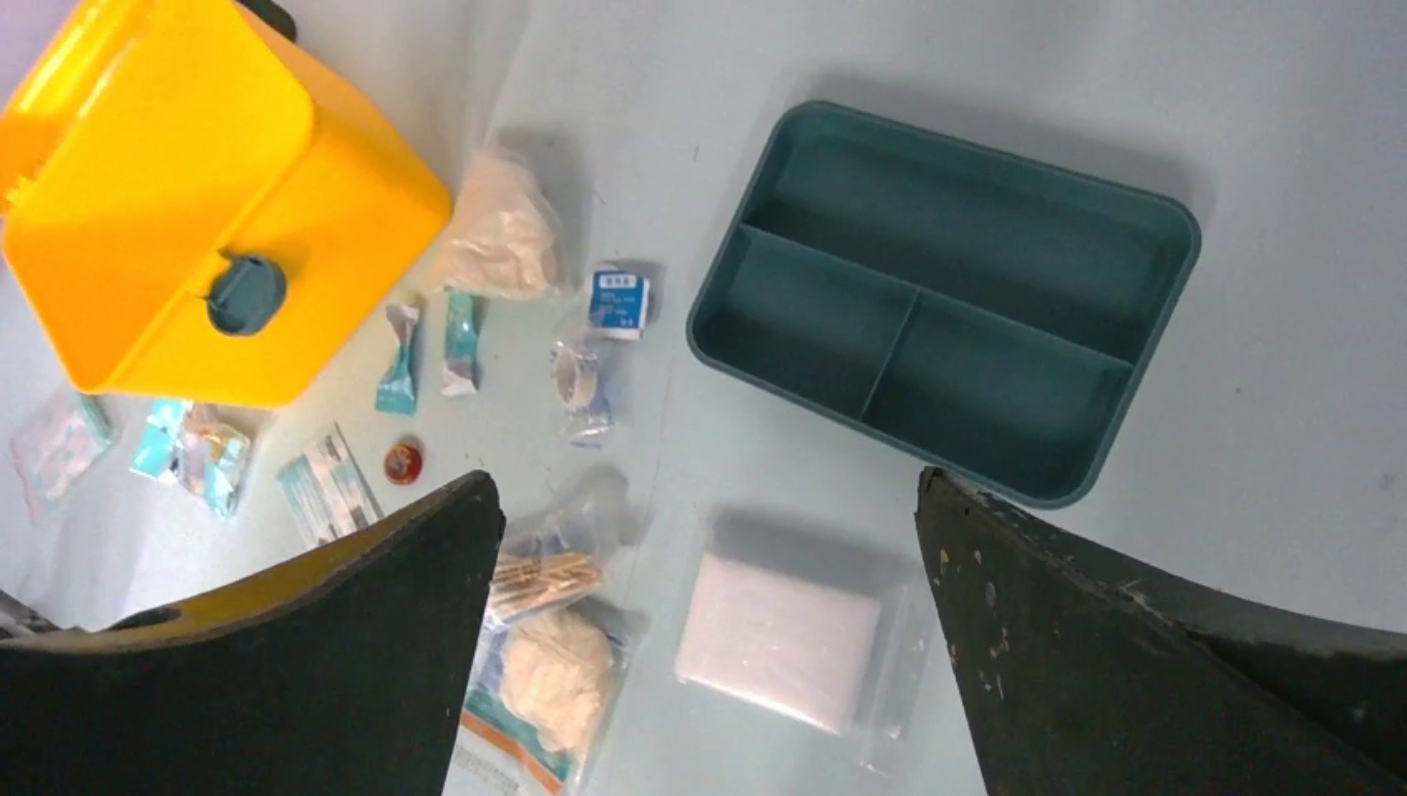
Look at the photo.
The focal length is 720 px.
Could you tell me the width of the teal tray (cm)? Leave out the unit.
21.4
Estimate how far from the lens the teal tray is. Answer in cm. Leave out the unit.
37.4
